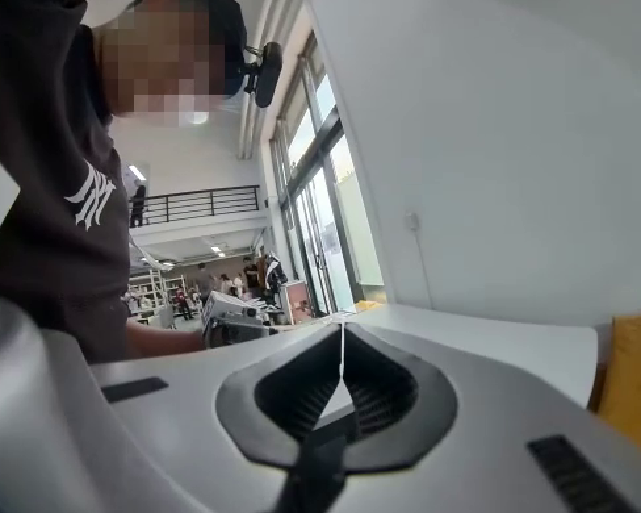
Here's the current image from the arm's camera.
Operator: nearer the camera? the point at <210, 320> or the point at <456, 318>
Robot: the point at <210, 320>
Operator: What's the length of the vector from the point at <449, 104> to the point at <210, 320>? Use inches.
Robot: around 47.3 inches
Operator: Where along the depth axis is the point at <289, 150>, counting from the camera? Use inches.
Robot: around 151.6 inches
Operator: Is the point at <208, 117> more remote from the camera than the point at <449, 104>?
Robot: yes
Operator: closer to camera: the point at <442, 144> or the point at <325, 292>?
Robot: the point at <442, 144>
